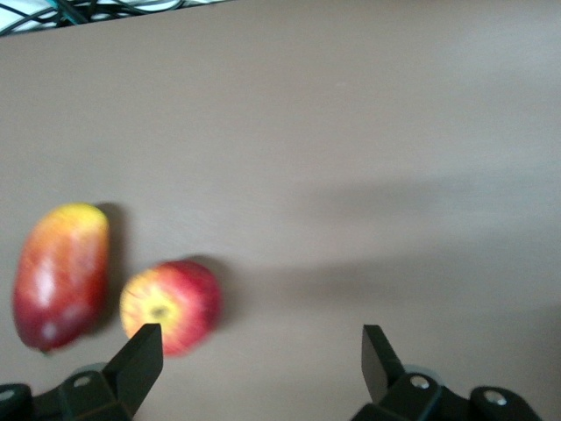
Calculate the distance from the apple near x=171, y=305 to the mango near x=60, y=274. [meters] Answer: around 0.09 m
In the real world, how long is the mango? [meters] Answer: around 0.11 m
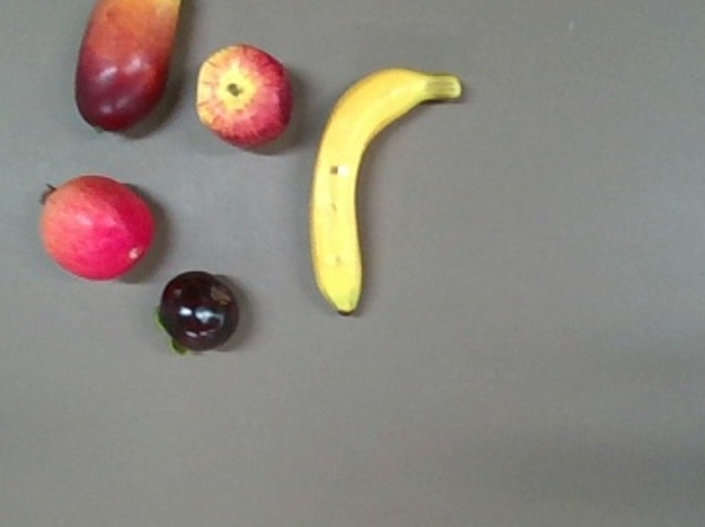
Calculate the distance from the red fruit near x=94, y=227 to the apple near x=241, y=98. [meters] Answer: around 0.14 m
